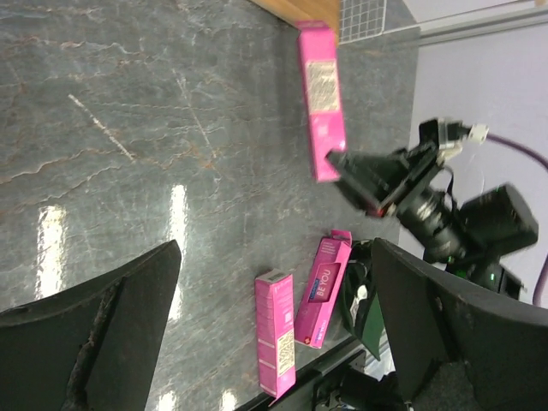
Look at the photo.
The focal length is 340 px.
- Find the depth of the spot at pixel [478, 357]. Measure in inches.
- 2.7 inches
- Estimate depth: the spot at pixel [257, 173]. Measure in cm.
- 40.1 centimeters
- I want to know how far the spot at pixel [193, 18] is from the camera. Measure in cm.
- 31.0 centimeters
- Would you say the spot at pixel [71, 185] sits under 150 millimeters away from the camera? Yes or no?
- no
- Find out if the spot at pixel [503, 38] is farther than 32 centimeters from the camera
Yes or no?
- yes
